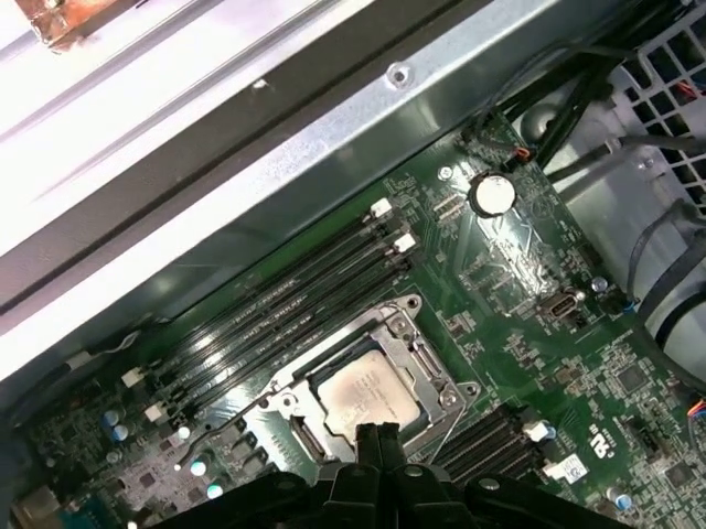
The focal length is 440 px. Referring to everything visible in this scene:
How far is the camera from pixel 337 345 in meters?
0.228

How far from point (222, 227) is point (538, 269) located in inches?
7.70

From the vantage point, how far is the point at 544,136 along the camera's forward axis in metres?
0.241

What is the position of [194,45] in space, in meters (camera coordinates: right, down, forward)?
(-0.088, -0.126, 0.243)

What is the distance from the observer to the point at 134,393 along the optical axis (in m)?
0.230

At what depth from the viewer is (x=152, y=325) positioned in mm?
227

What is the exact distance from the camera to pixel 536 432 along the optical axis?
214mm

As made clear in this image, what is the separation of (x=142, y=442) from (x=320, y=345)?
10.8 centimetres

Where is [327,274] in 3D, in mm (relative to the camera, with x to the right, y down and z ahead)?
(-13, 2, 228)

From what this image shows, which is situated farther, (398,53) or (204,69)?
(204,69)

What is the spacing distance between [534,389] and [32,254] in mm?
229

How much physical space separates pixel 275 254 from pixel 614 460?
21.3 cm

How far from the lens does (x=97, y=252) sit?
0.079 metres

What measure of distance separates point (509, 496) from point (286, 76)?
103mm

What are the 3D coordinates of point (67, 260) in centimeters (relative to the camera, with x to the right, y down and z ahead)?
(-5.1, -0.2, 7.8)

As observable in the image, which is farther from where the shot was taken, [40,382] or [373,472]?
[40,382]

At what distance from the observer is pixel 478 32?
0.079 meters

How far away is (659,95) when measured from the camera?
0.710 ft

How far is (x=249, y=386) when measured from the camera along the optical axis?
0.756 feet

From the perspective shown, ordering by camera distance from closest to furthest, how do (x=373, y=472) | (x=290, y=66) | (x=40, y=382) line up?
(x=290, y=66), (x=373, y=472), (x=40, y=382)

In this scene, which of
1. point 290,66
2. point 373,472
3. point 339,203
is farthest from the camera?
point 339,203

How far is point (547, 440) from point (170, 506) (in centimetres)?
19.9

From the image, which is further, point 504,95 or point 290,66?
point 504,95
